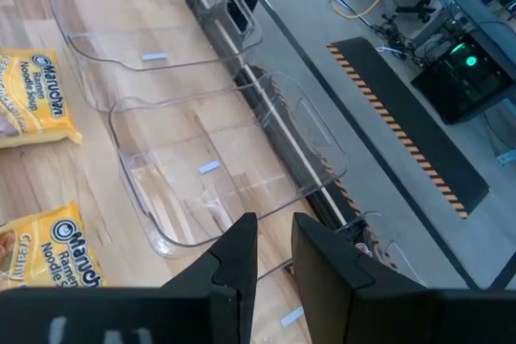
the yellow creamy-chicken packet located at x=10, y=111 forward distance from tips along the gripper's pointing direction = 244 millimeters
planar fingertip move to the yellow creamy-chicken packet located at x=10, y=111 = 280 millimeters left, 1 millimeter up
